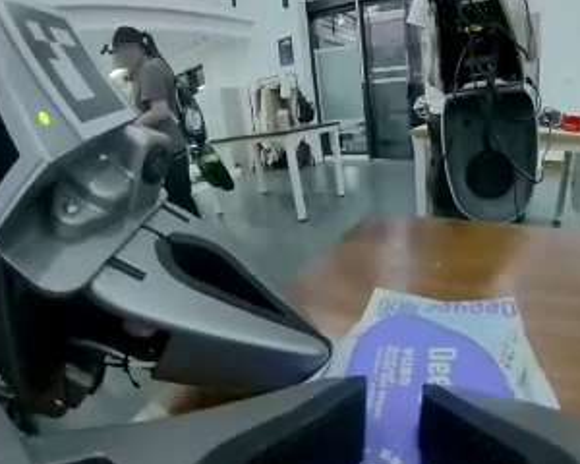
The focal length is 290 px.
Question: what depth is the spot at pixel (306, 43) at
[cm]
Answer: Somewhere near 418.2 cm.

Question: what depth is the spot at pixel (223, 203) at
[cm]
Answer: Somewhere near 359.8 cm.

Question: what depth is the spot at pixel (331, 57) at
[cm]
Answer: Somewhere near 418.1 cm.

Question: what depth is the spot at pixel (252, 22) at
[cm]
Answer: Somewhere near 440.4 cm.

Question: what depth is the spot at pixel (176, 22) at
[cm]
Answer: Somewhere near 371.1 cm.

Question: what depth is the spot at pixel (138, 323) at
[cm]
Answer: Somewhere near 9.5 cm.

